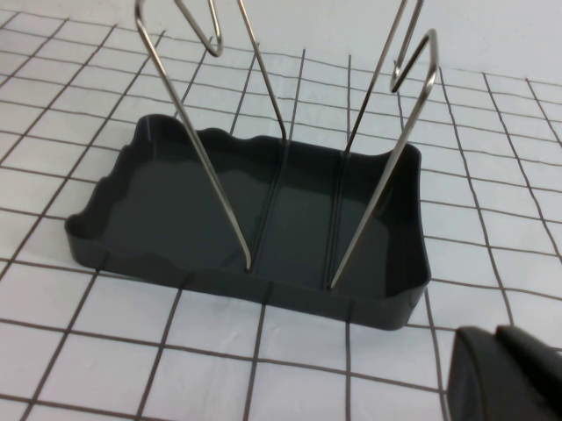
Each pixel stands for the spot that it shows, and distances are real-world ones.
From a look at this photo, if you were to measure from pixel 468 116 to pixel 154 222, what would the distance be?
0.345 metres

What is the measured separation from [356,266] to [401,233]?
0.164 ft

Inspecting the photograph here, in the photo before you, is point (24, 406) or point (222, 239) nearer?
point (24, 406)

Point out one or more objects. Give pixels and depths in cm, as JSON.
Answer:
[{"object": "rack", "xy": [176, 211], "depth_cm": 37.9}]

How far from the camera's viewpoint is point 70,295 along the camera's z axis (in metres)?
0.315

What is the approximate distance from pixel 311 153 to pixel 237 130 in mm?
78

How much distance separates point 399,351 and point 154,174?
21.8cm

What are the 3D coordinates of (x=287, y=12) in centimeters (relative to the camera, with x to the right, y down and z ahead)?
(0.9, -21.7, 55.5)

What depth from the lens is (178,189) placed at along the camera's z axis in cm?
39.6

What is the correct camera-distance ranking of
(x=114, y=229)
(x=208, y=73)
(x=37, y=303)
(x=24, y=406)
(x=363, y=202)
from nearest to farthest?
(x=24, y=406) < (x=37, y=303) < (x=114, y=229) < (x=363, y=202) < (x=208, y=73)

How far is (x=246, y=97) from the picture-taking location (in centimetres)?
50.5

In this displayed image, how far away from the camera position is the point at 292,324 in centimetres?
32.2

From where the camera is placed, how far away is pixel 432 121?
525 mm

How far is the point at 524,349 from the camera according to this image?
0.102m

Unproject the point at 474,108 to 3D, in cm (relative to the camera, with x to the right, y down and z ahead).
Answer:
(20.2, -11.8, 55.6)

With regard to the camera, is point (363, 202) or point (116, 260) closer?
point (116, 260)

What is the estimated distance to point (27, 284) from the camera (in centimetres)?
31.6

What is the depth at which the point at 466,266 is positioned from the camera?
383mm
